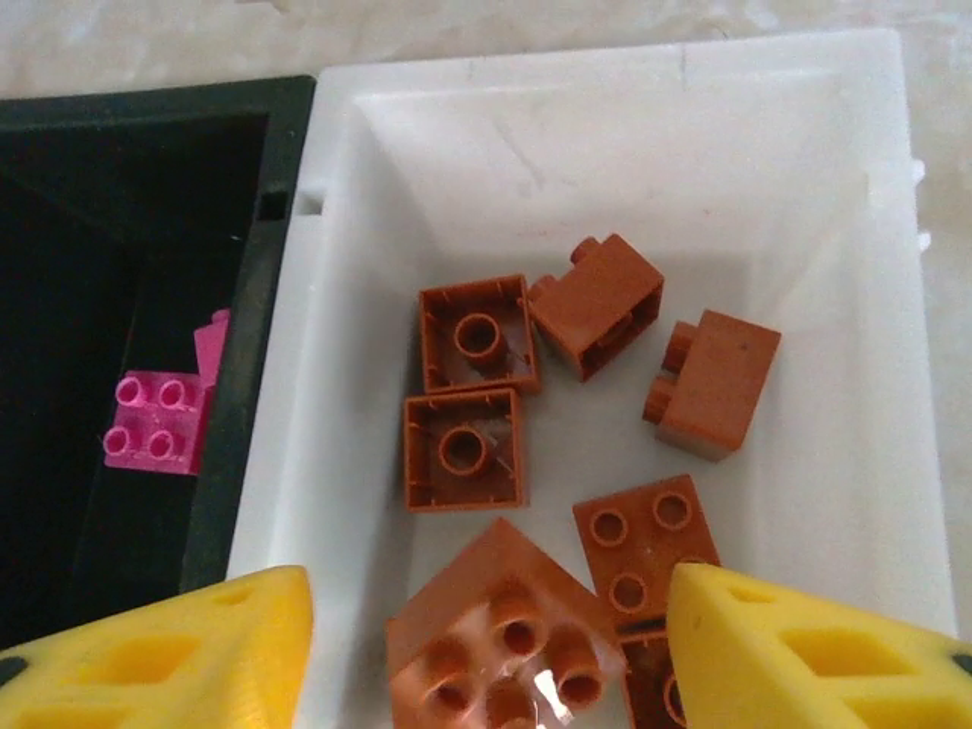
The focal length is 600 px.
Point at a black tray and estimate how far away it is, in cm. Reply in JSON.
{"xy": [146, 201], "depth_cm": 18.4}
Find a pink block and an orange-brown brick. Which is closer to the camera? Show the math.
Pink block: at (157, 433), depth ≈ 18.2 cm
Orange-brown brick: at (643, 530), depth ≈ 14.8 cm
Compare the depths: 14.8 < 18.2
Answer: orange-brown brick
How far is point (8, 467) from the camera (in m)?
0.181
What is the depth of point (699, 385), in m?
0.146
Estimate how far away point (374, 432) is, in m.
0.151
